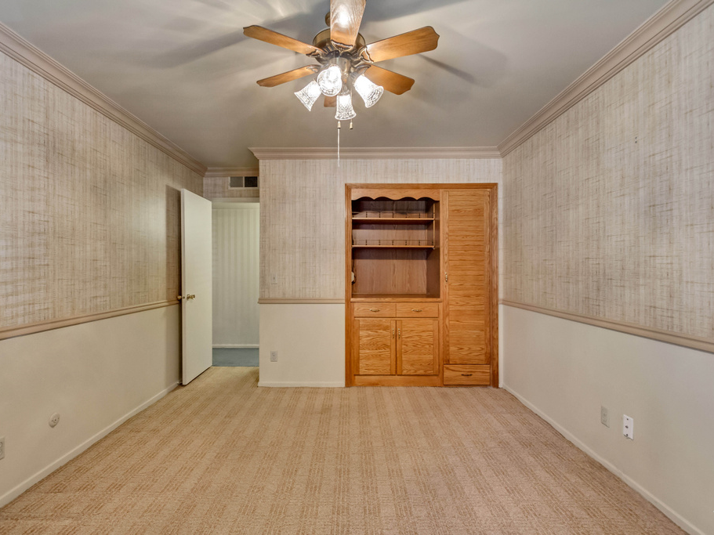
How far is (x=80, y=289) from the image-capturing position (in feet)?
8.02

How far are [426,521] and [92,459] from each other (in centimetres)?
213

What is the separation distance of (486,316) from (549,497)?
2.05 metres

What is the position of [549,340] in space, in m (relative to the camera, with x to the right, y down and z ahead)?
(1.53, 0.58, 2.95)

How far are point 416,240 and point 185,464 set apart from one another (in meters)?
3.06

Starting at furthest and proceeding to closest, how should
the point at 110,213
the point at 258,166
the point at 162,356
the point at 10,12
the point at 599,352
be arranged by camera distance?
the point at 258,166
the point at 162,356
the point at 110,213
the point at 599,352
the point at 10,12

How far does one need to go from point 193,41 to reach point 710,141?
8.48ft

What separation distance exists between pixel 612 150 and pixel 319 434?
2724 millimetres

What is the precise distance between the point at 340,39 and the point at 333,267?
2.46m

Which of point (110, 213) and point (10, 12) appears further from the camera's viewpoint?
point (110, 213)

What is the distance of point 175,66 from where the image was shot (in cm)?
221

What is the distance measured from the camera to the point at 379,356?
151 inches

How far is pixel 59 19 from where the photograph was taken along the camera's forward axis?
1.79 m

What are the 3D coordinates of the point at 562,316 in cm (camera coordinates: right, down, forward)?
(152, 36, 276)

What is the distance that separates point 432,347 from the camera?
3.85 metres

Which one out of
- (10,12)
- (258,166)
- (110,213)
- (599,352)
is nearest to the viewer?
(10,12)

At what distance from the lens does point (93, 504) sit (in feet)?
6.22

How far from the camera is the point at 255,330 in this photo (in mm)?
5629

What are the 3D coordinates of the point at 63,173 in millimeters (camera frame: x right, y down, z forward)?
(-1913, -612, 2324)

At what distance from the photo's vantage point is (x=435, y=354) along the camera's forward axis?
3.85 meters

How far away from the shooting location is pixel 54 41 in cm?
197

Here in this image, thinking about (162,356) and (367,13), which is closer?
(367,13)
